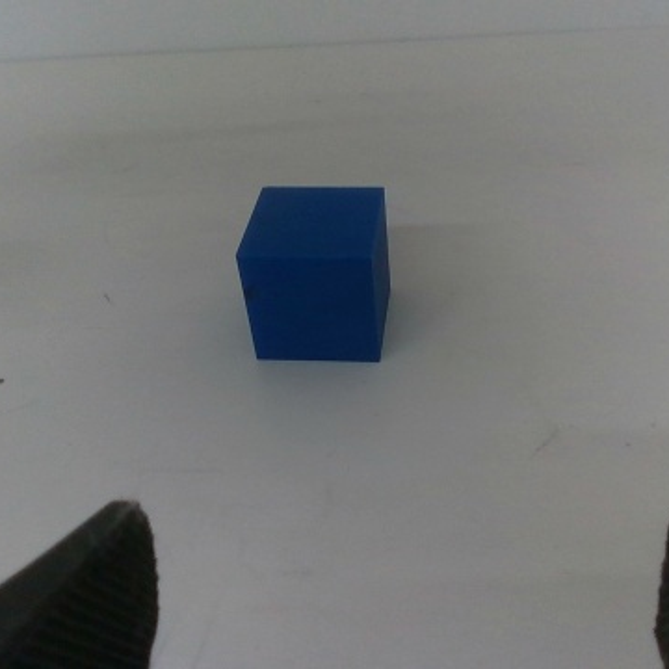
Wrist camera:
Along the gripper's forward direction, how far do the fingertips have left to the blue cube? In centimeters, please.
20.0 centimetres.

Say whether the arm needs to shift left or right to align with the blue cube.
Left.

